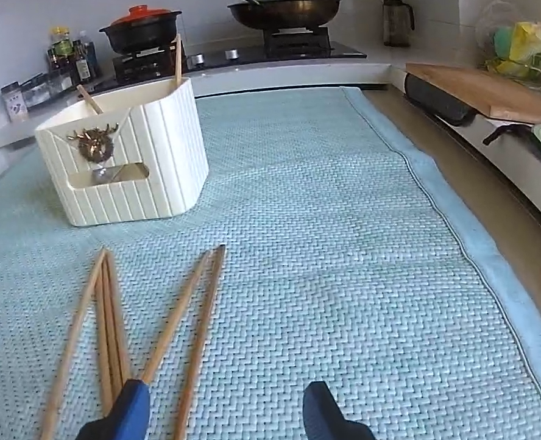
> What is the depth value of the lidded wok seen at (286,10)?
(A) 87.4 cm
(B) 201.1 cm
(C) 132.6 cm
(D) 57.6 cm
A
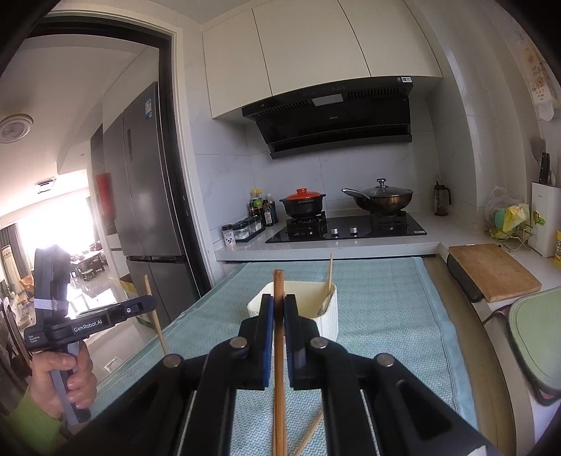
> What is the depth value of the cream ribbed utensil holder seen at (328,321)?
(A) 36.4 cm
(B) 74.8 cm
A
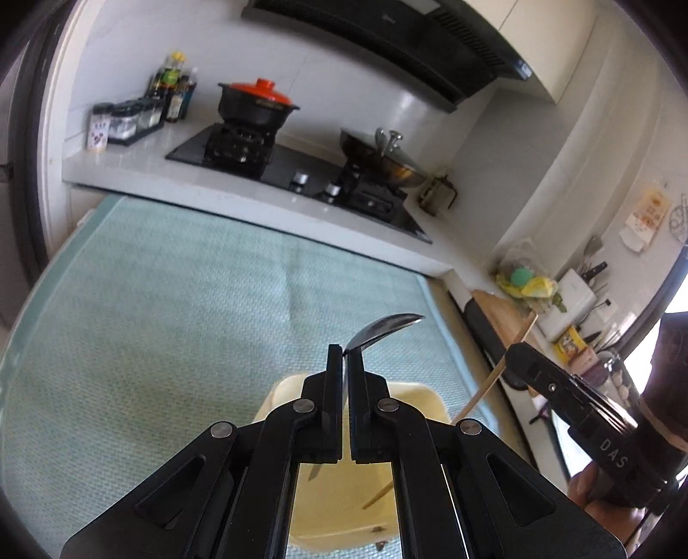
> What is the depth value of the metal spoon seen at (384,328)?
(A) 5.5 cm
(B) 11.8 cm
B
